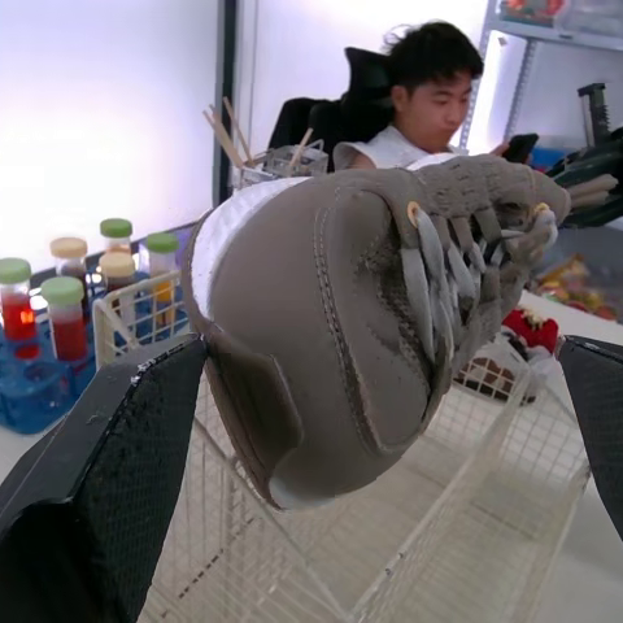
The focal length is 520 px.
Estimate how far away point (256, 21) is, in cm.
105.6
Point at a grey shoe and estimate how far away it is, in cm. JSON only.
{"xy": [342, 292], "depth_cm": 10.4}
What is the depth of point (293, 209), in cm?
10.7
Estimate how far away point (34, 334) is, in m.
0.479
